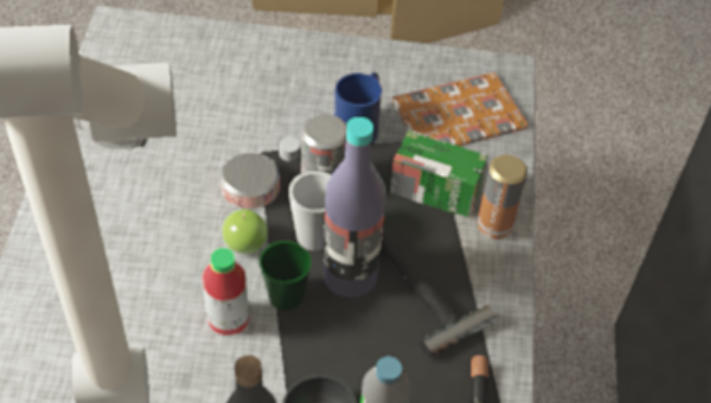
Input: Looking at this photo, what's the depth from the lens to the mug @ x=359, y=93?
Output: 1.64 m
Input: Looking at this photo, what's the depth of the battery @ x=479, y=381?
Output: 1.36 m
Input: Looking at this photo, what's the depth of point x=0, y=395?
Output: 1.35 m
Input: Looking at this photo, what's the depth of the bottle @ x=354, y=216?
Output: 1.32 m
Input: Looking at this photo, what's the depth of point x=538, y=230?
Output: 2.57 m
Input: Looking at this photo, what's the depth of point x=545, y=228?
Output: 2.58 m
